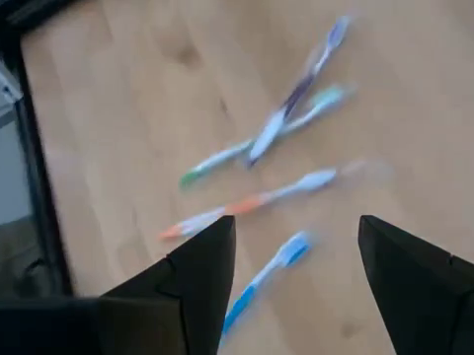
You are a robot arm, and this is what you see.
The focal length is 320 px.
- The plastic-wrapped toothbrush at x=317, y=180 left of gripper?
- no
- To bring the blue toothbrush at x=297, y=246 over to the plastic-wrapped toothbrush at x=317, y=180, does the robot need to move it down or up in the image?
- up
